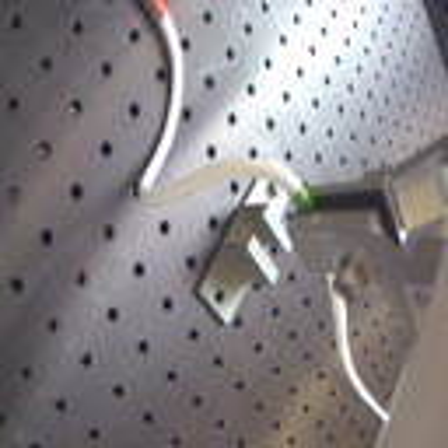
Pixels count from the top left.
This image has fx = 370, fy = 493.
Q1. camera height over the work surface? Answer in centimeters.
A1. 19.4

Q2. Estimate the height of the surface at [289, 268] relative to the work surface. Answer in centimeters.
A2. 0.0

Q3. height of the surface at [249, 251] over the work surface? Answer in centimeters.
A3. 2.7

